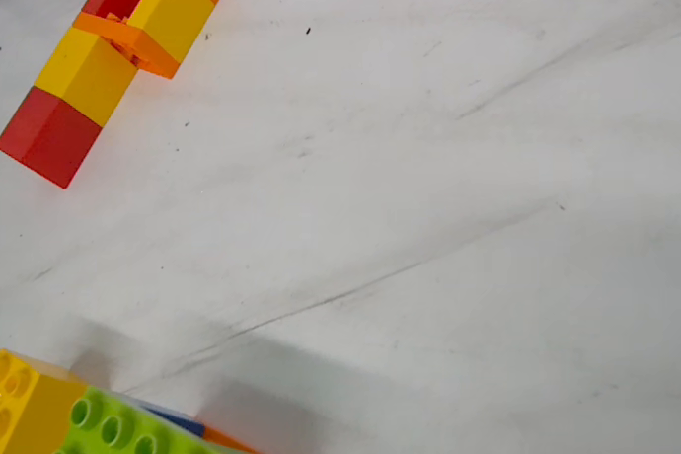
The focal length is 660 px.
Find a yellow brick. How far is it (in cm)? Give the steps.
Location: (89, 71)
Edge pixels: (69, 104), (107, 43)
Size in pixels = sqrt((107 - 69)^2 + (104 - 43)^2) = 72 px
Physical size: about 3.7 cm
Depth = focal length * physical size / size in pixels = 660 * 3.7 / 72 = 33.9 cm
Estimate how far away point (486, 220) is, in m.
0.241
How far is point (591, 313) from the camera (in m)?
0.211
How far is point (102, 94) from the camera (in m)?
0.372
